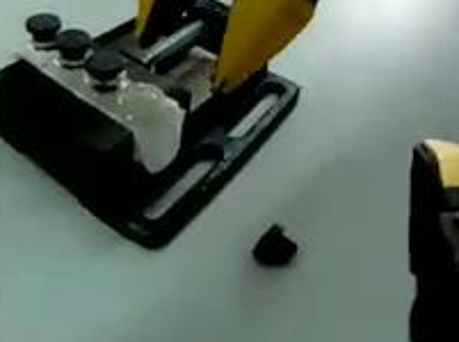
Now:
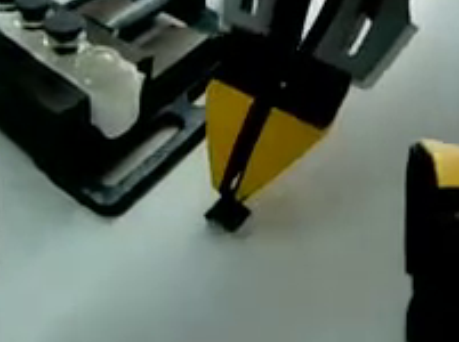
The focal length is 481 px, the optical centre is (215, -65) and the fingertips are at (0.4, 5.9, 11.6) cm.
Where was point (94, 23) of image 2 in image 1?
[132, 60]
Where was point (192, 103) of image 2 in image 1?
[228, 135]
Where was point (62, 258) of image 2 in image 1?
[107, 290]
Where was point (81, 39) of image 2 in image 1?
[122, 77]
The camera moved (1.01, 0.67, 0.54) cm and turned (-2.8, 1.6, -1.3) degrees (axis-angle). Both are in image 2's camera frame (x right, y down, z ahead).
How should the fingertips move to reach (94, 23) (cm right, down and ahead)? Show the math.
Match in image 1: (132, 60)
Lens distortion: small
Corrected for the turn = (132, 60) rotated by (2.8, -1.6, 1.3) degrees = (117, 34)
Disparity in x = 117 − 94 = 23 px
Pixels from centre = 117 − 215 = -98 px
Depth = (focal length × move right − pixels from centre × move ahead) / disparity = (481 × 1.01 − (-98) × 0.54) / 23 = (485.81 − (-52.92)) / 23 = 538.73 / 23 = 23.4 cm
Right of the camera ≈ -6.1 cm
Down from the camera ≈ 4.5 cm
Offset = (right, down, depth) − fingertips = (-6.1, 4.5, 23.4) − (0.4, 5.9, 11.6) = (-6.5, -1.4, 11.8) cm
Between the fingers? no
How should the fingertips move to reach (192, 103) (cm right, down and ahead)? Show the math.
Match in image 1: (228, 135)
Lens distortion: too large to triangulate
Depth by eye ≈ 24.4 cm
Right of the camera ≈ -1.2 cm
Down from the camera ≈ 8.9 cm
Offset = (right, down, depth) − fingertips = (-1.2, 8.9, 24.4) − (0.4, 5.9, 11.6) = (-1.6, 3.0, 12.8) cm
Between the fingers? no
